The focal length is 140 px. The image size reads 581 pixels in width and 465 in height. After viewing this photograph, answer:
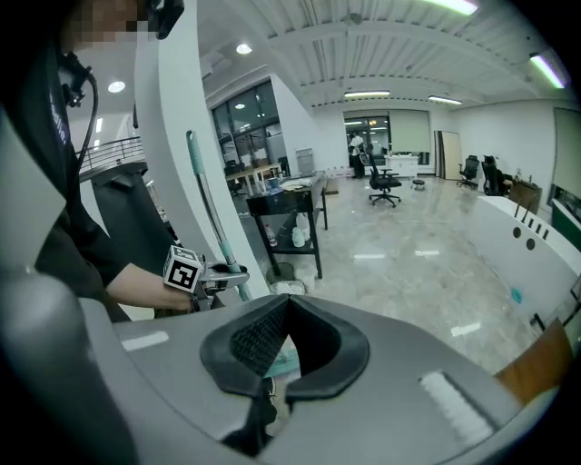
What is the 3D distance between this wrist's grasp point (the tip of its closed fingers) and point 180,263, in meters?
0.245

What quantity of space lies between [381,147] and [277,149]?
4177 millimetres

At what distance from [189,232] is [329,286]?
114.4 centimetres

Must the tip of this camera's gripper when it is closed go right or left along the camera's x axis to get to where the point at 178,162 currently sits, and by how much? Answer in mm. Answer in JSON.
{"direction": "left", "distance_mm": 360}

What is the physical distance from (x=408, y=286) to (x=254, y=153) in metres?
6.829

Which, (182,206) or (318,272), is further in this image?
(318,272)

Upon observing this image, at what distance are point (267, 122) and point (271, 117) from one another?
27.6cm

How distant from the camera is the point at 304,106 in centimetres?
345.1

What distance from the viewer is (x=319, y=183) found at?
3.974ft

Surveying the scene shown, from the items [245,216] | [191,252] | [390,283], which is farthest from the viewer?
[245,216]

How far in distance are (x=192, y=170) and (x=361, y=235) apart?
6.161 ft

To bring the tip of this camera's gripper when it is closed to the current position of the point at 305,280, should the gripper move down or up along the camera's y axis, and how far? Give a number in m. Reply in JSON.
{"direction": "down", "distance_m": 0.394}

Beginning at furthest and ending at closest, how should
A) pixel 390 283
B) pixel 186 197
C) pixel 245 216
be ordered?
pixel 245 216, pixel 390 283, pixel 186 197

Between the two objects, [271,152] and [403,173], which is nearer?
[403,173]

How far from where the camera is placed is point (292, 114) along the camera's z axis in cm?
434.8

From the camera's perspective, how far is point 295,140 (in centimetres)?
481.8

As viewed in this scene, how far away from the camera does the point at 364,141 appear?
4.184 m

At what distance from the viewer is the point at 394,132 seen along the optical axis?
11.691ft

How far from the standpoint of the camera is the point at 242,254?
0.652m

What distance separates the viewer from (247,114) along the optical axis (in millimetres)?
4971

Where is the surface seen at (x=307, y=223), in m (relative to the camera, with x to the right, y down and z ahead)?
(0.132, -0.023, 1.189)

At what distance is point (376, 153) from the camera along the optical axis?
4.267 meters

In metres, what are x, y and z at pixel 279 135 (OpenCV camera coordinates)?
(-0.544, -3.812, 5.146)

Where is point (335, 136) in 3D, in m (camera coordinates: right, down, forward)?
(1.599, -3.318, 4.422)

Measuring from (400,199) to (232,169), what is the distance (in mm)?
4128

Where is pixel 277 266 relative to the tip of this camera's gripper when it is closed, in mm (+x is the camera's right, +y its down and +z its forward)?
(-128, 314, 1117)

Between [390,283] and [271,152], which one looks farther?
[271,152]
